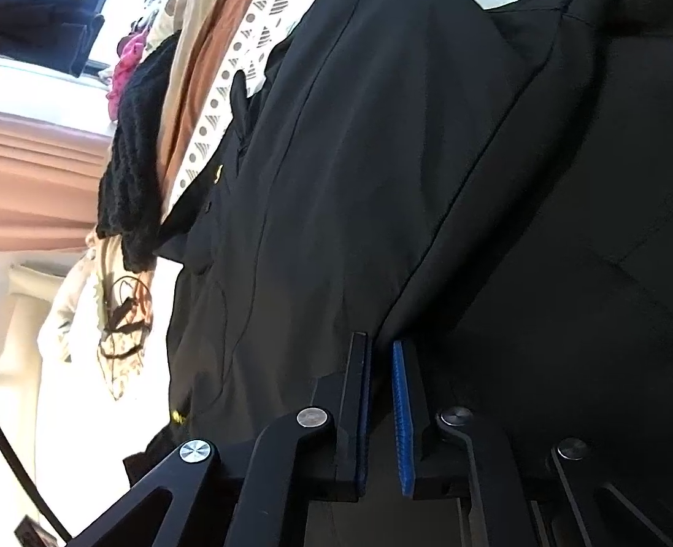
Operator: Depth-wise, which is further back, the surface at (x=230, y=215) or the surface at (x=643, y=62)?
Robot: It would be the surface at (x=230, y=215).
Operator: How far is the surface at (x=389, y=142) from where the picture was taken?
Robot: Around 13.2 cm.
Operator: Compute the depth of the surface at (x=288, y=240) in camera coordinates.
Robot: 19.0 cm, roughly.
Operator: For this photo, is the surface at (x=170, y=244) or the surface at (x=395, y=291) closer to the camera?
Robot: The surface at (x=395, y=291), by the look of it.
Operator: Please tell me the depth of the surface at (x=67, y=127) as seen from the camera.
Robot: Its depth is about 117.5 cm.
